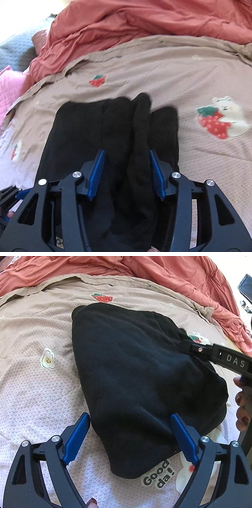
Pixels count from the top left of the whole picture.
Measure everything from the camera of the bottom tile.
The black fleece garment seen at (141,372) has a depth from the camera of 0.12 m.
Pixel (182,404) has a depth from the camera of 0.12 m.
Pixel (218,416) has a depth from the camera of 0.13 m.
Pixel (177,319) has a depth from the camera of 0.30 m.
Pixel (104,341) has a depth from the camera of 0.13 m.
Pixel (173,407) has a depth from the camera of 0.12 m.
